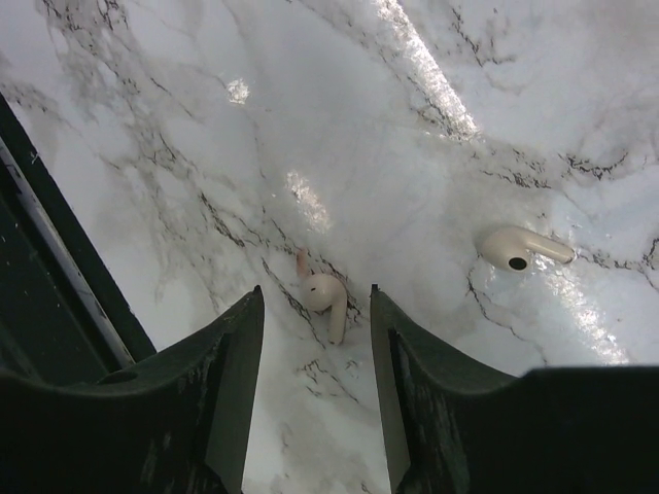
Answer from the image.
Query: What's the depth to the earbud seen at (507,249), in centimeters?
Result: 13.9 centimeters
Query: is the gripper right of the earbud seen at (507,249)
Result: No
